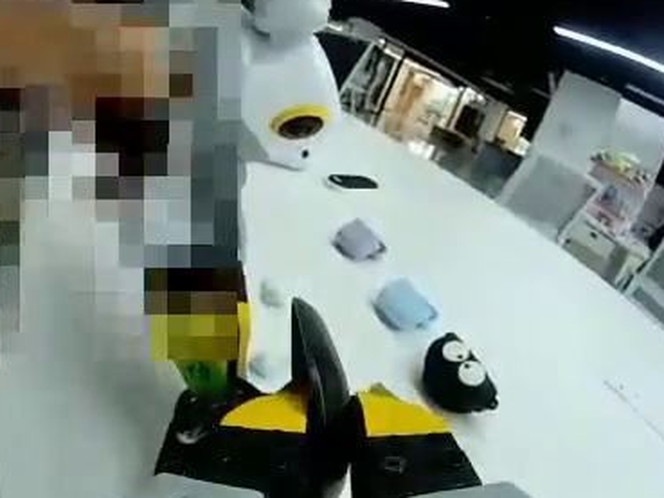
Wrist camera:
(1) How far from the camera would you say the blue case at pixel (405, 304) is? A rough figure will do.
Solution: 0.3m
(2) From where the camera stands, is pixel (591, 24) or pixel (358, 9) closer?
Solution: pixel (591, 24)
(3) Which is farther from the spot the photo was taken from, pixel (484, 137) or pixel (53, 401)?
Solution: pixel (484, 137)
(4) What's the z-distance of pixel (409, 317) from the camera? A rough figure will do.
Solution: 0.3m
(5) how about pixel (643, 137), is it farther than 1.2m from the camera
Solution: yes
